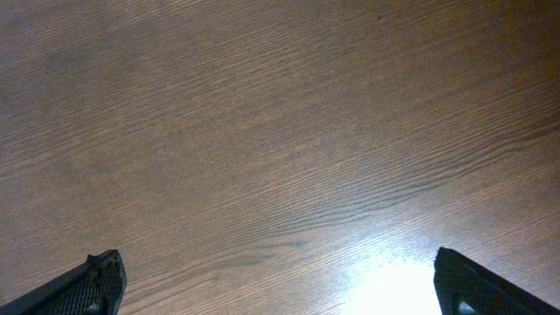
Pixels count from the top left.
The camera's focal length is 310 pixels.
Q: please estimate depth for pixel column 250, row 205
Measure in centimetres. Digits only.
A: 31.9
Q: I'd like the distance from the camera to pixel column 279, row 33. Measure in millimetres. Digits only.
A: 325
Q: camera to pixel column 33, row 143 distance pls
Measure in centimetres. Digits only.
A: 30.0
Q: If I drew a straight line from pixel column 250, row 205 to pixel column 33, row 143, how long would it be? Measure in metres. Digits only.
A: 0.226
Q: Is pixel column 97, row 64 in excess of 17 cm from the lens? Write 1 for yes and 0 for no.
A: 1
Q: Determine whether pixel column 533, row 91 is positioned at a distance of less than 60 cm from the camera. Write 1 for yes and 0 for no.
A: 1
